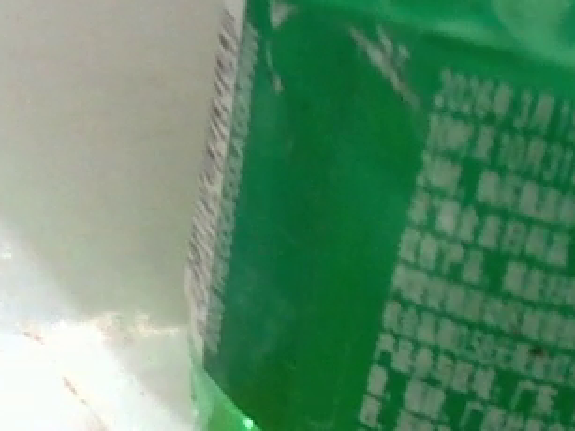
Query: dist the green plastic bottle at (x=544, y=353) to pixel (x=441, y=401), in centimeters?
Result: about 1.0 cm
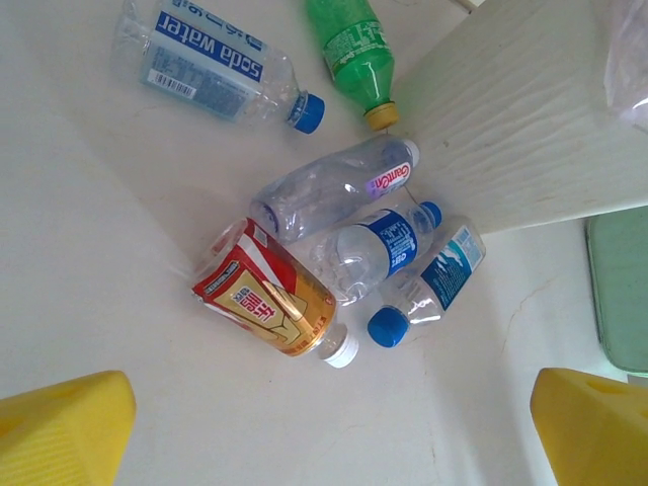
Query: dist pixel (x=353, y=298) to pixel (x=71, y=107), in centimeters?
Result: about 24.3 cm
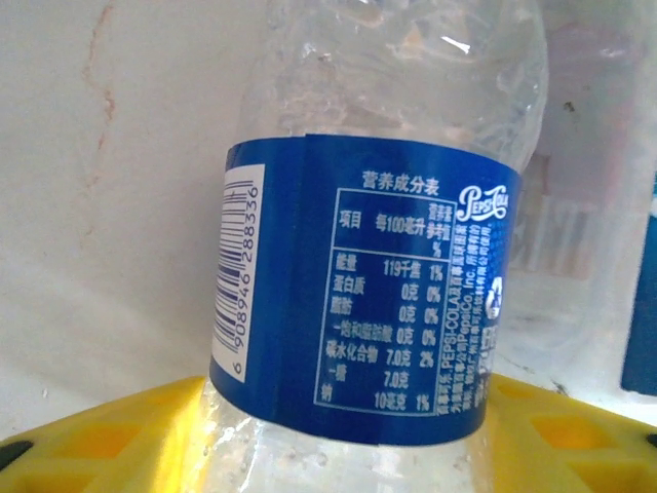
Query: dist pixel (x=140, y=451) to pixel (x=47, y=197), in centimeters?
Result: about 6.6 cm
